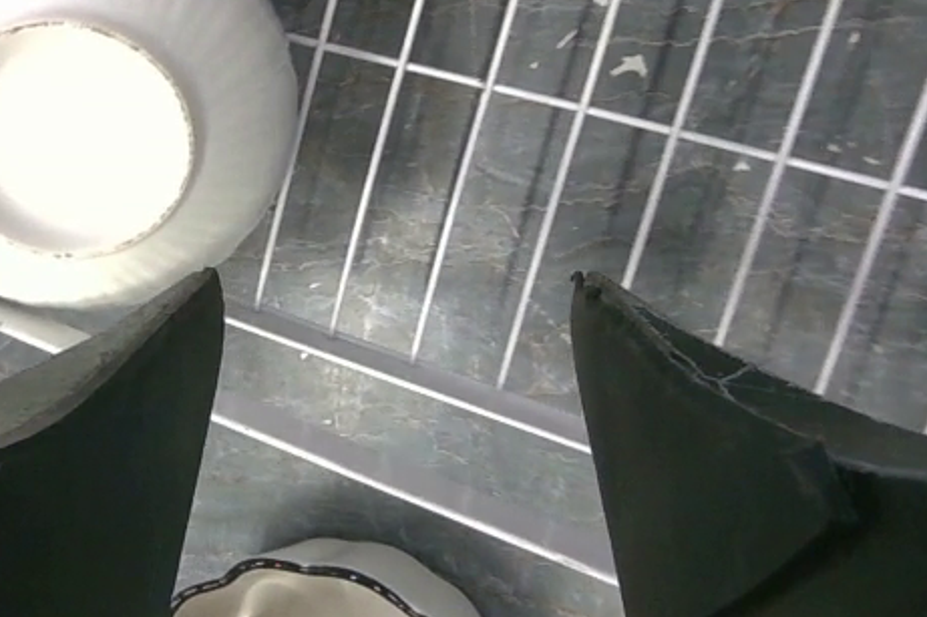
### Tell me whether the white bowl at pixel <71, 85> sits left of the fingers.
yep

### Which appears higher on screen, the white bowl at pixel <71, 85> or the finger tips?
In the image, the white bowl at pixel <71, 85> appears higher than the finger tips.

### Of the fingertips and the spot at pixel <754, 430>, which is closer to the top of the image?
The fingertips are closer to the top edge than the spot at pixel <754, 430>.

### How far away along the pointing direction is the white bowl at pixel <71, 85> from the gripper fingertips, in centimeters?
4.7 cm ahead.

